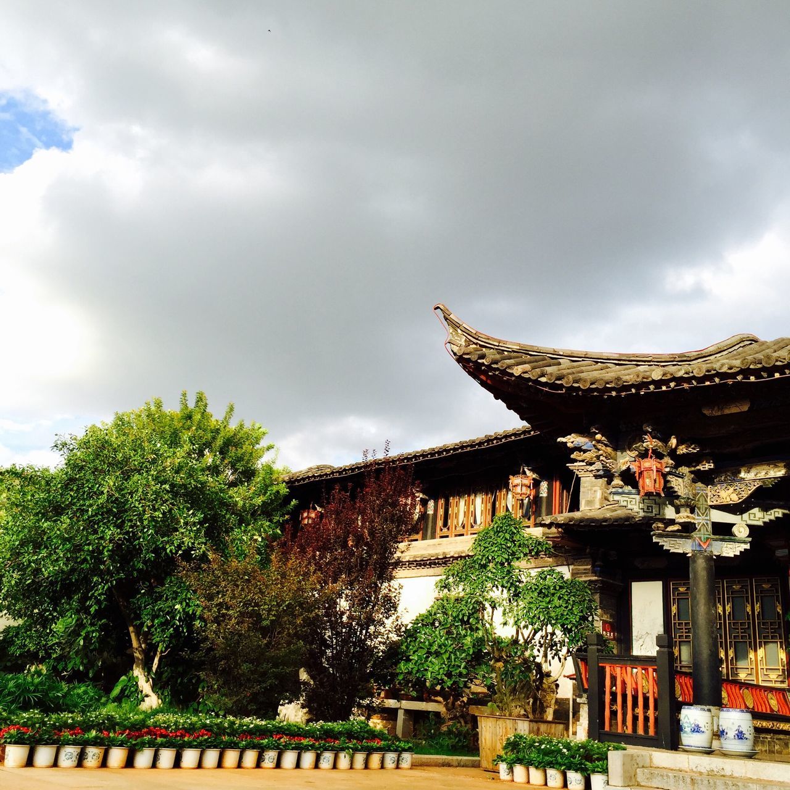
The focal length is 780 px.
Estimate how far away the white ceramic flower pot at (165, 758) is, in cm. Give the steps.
Edge pixels: (155, 758), (176, 758)
Real size ≈ 22.9 cm
Apparent size = 176 - 155 = 21 px
Depth = focal length × real size / apparent size = 780 × 22.9 / 21 = 850.6 cm
